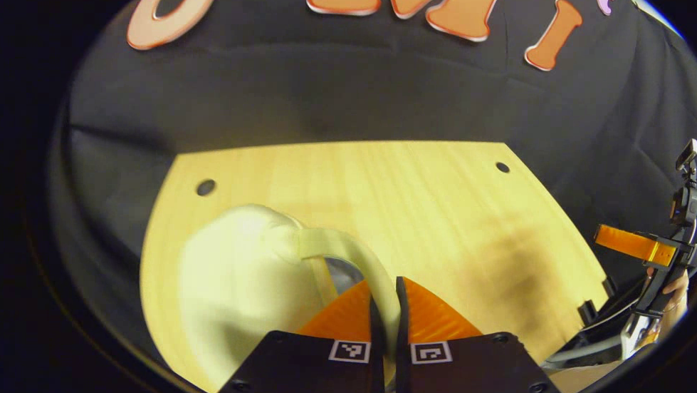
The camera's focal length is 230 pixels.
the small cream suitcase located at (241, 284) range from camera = 0.178 m
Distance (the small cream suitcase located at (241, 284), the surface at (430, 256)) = 0.237 m
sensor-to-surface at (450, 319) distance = 0.081 m
